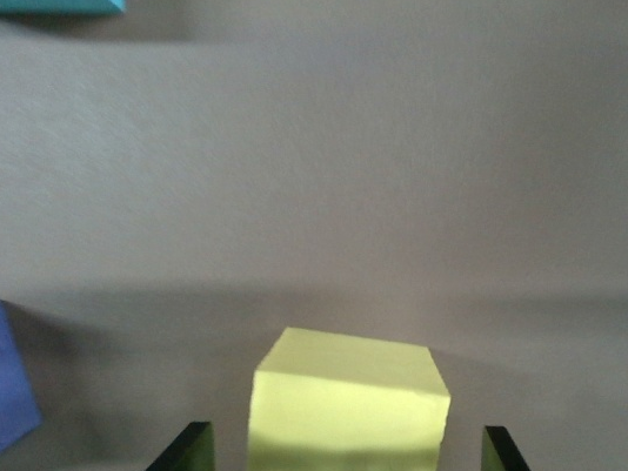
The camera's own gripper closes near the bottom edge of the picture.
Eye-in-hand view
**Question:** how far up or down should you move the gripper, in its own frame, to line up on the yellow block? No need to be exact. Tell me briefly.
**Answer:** Looks like 0.01m up.

